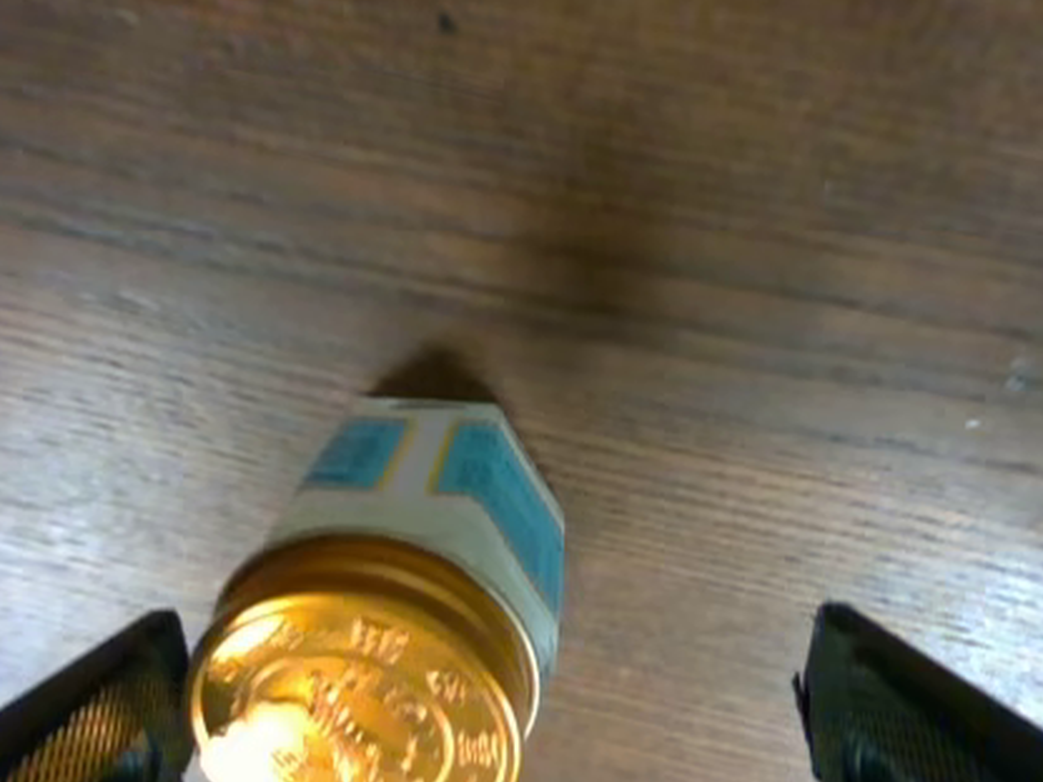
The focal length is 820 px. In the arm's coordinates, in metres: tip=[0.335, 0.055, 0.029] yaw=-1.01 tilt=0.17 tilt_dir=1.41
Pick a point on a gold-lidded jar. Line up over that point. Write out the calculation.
Gold-lidded jar: pixel (367, 682)
Where the gripper would land: (498, 651)
Error right in the image ≈ -0.013 m
Error up in the image ≈ 0.002 m
Image right, in the arm's axes = (cos(yaw), sin(yaw)) = (cos(-1.01), sin(-1.01)) = (0.532, -0.847)
Image up, in the arm's axes = (-sin(yaw), cos(yaw)) = (0.847, 0.532)
Move = error right * image right + error up * image up = -0.013 * (0.532, -0.847) + 0.002 * (0.847, 0.532) = (-0.005, 0.012) m
Goal = tip + move = (0.335, 0.055) + (-0.005, 0.012) = (0.330, 0.067) m
Length of the move = sqrt((-0.005)^2 + 0.012^2) = 0.013 m
Lined up to begin with (within 0.02 m)? 0.013 < 0.02, so yes
